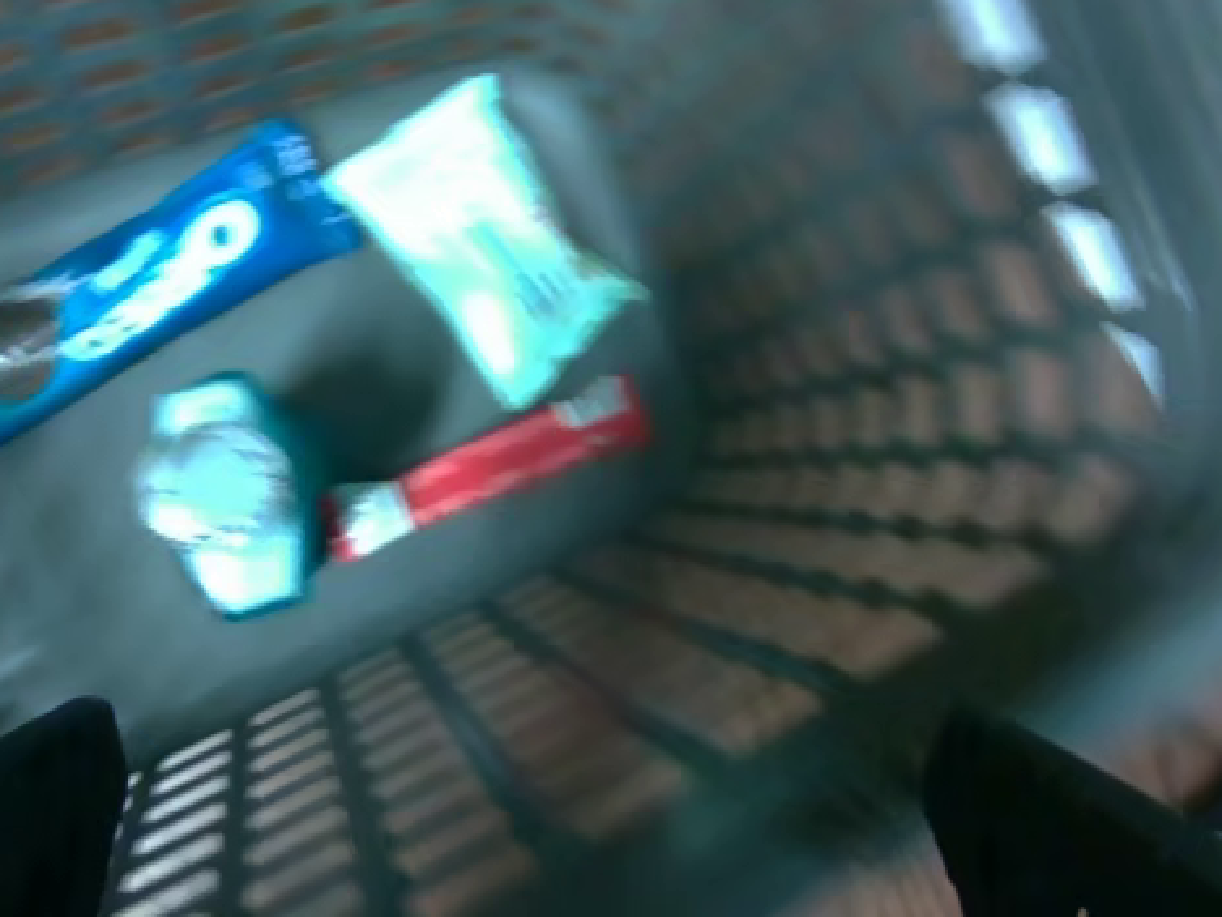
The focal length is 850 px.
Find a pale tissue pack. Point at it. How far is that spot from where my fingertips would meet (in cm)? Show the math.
Where the fingertips would meet: at (513, 747), depth ~ 9.5 cm
Pale tissue pack: at (442, 189), depth ~ 37.2 cm
Ahead = object depth - fingertip depth = 37.2 - 9.5 = 27.7 cm
Right of the fingertips ~ -3.4 cm
Down from the fingertips ~ -14.7 cm
Total distance = sqrt(ahead**2 + right**2 + down**2) = sqrt(27.7**2 + (-3.4)**2 + (-14.7)**2) = 31.5 cm
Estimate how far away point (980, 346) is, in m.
0.260
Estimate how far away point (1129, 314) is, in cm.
21.9
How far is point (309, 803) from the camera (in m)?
0.247
